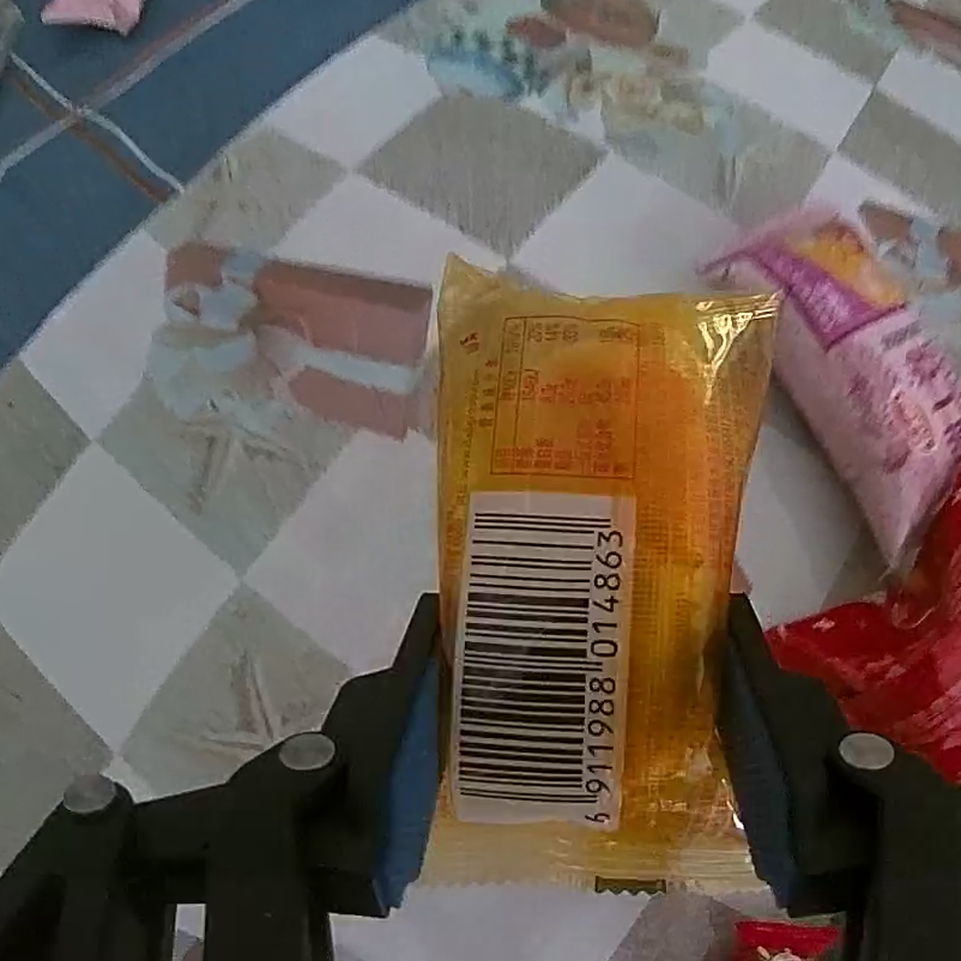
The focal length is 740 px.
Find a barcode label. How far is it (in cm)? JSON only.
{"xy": [550, 562], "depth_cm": 10.0}
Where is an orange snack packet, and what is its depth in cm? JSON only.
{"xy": [596, 427], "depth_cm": 10.5}
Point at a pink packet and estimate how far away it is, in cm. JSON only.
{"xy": [876, 388], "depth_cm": 18.1}
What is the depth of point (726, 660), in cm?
10.0
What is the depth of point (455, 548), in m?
0.103
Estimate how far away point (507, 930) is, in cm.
15.0
